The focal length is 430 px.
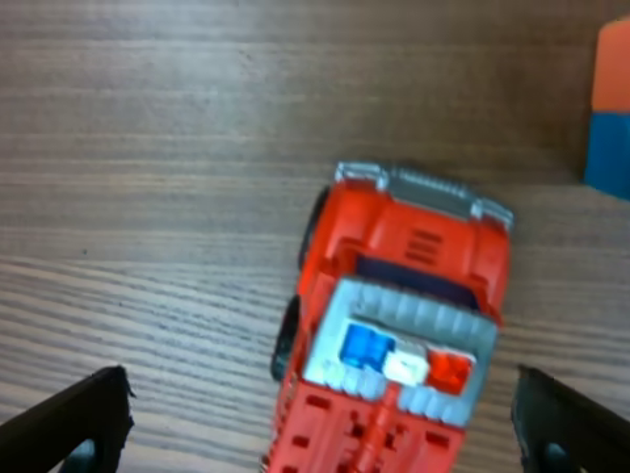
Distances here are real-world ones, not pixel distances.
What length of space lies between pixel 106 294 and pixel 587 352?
0.197 meters

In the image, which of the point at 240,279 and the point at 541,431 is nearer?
the point at 541,431

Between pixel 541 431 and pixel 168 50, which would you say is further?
pixel 168 50

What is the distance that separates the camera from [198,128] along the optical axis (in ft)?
0.513

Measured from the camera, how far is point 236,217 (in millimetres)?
165

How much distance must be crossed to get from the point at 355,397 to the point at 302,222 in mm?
77

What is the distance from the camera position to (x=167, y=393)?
0.642 ft

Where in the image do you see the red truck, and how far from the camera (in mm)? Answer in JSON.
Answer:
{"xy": [395, 315], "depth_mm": 96}

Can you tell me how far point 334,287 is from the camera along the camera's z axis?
0.100m

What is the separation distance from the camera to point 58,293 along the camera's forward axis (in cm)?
18.8

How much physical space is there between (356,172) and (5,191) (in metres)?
0.146

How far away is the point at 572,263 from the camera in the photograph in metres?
0.151

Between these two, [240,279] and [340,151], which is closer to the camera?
[340,151]

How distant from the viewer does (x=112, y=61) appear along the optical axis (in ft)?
0.505

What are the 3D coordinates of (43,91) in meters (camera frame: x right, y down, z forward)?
(-0.102, -0.054, 0.161)

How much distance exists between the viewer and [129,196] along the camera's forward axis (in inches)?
6.64

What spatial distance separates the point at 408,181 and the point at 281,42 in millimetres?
65

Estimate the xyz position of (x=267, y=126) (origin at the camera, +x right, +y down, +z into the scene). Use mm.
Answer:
(-17, -39, 153)
